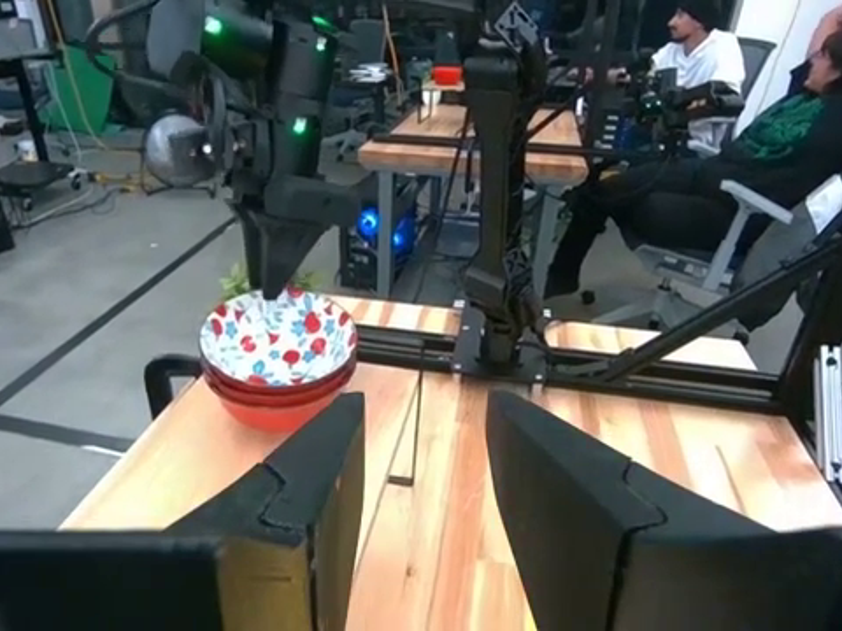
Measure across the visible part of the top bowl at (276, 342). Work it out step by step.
Real size: about 12.0 cm
Edge pixels: (200, 346), (355, 330)
Apparent size = sqrt((355 - 200)^2 + (346 - 330)^2) = 156 px
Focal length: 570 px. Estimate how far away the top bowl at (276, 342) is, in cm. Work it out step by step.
Distance = focal length * real size / apparent size = 570 * 12.0 / 156 = 43.8 cm
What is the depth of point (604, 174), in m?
2.03
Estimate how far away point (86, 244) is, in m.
3.34
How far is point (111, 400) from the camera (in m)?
2.05
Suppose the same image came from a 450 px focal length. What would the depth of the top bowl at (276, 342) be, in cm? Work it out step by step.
Distance = focal length * real size / apparent size = 450 * 12.0 / 156 = 34.6 cm
